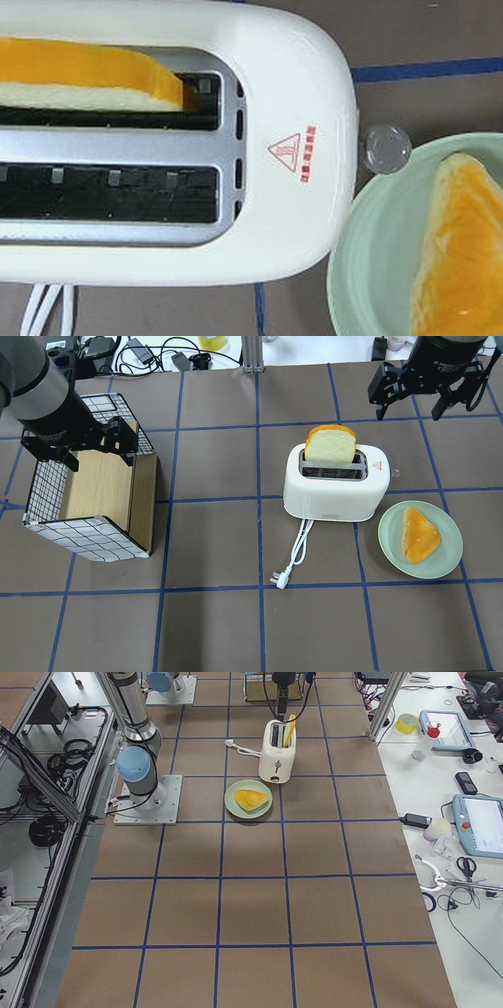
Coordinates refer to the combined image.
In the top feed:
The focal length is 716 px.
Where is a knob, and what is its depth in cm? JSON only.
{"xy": [386, 146], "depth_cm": 33.7}
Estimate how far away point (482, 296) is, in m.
0.450
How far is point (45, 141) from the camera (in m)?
0.321
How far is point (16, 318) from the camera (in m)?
0.503
